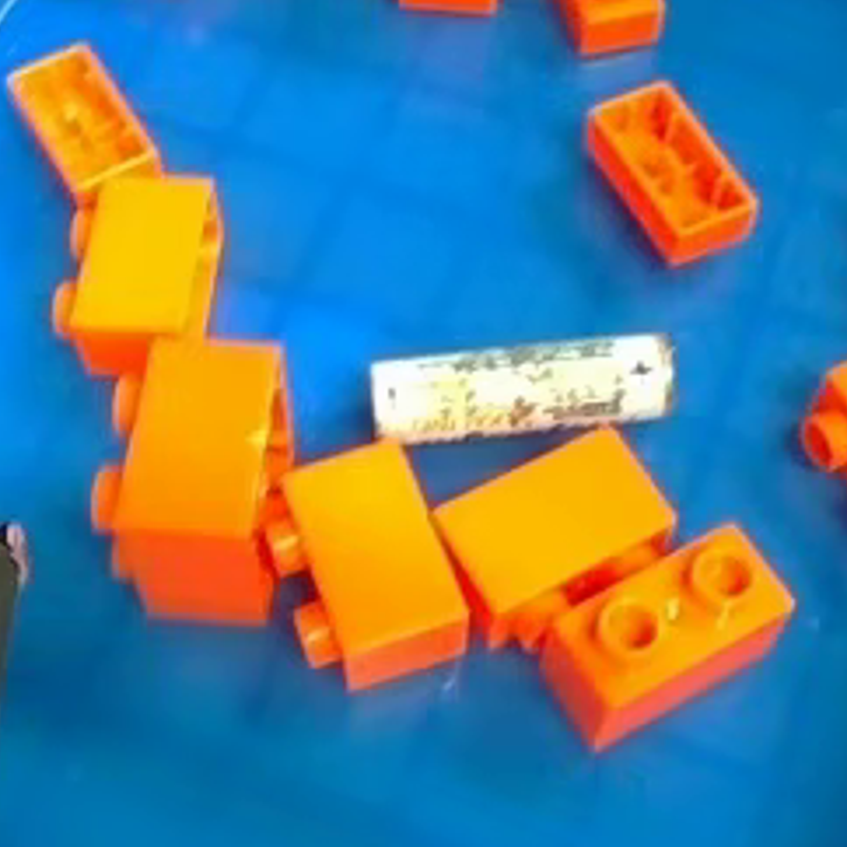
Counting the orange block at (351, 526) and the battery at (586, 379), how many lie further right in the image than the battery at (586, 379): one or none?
none
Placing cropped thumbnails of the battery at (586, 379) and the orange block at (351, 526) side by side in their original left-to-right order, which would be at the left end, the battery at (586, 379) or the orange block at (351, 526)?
the orange block
